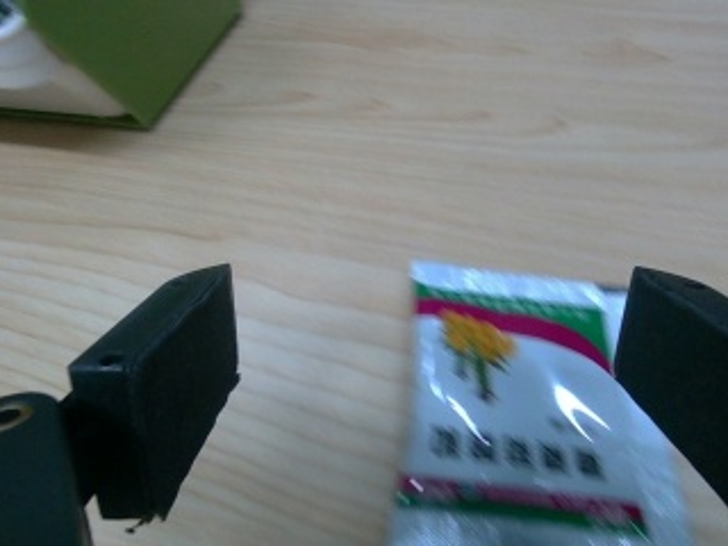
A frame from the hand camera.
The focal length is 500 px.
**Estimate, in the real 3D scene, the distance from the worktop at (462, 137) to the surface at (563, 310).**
approx. 9.5 cm

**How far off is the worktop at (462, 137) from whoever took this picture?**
approx. 21.3 cm

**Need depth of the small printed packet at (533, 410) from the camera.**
approx. 13.1 cm

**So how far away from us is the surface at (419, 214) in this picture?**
approx. 18.8 cm

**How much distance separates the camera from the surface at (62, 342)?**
approx. 16.6 cm

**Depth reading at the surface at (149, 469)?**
approx. 6.6 cm

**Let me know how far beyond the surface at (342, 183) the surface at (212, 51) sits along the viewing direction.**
approx. 7.7 cm

